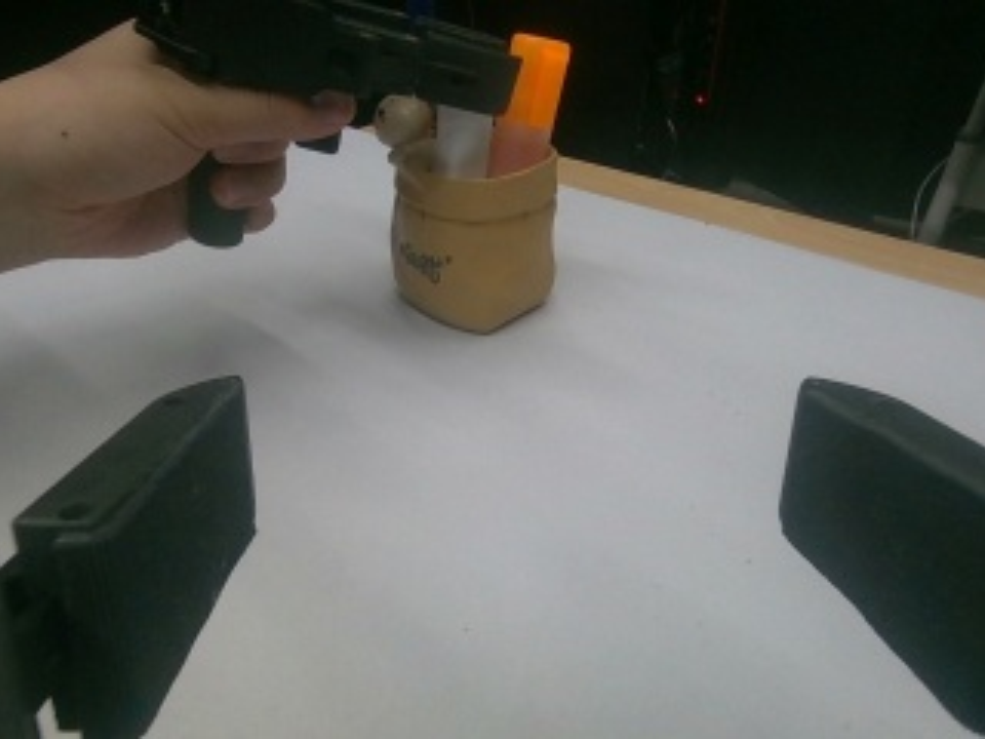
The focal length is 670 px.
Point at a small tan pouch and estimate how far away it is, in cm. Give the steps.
Pixel: (472, 223)
Edges: (391, 234), (551, 241)
Size in pixels = √((551 - 391)² + (241 - 234)²) = 160 px
Physical size ≈ 7.6 cm
Depth = focal length × physical size / size in pixels = 670 × 7.6 / 160 = 31.8 cm
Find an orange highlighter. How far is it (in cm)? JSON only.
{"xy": [521, 130], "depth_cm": 28.8}
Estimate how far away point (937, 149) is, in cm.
147.7
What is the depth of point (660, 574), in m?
0.21
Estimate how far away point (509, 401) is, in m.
0.28
